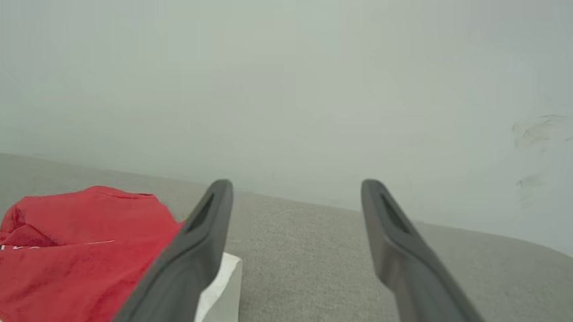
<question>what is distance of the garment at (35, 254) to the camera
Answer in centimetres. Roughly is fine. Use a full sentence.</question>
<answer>The z-distance from the camera to the garment at (35, 254) is 28cm.</answer>
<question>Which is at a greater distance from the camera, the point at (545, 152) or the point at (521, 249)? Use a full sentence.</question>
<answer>Of the two, the point at (545, 152) and the point at (521, 249), the farther is the point at (545, 152).</answer>
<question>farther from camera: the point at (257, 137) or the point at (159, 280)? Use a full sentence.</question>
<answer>Between the point at (257, 137) and the point at (159, 280), the more distant from the lens is the point at (257, 137).</answer>
